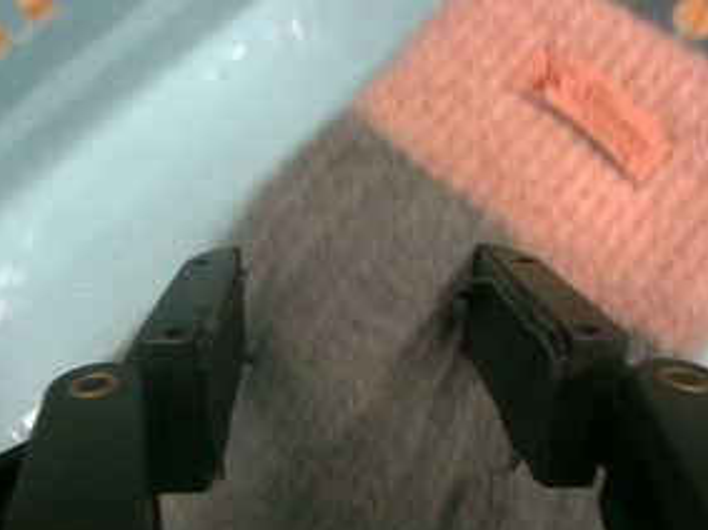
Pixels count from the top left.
### Between the small tag at <599, 113> and the grey cloth at <343, 413>, what's the distance?
Around 7.5 cm

### longest dimension the small tag at <599, 113>
Around 3.2 cm

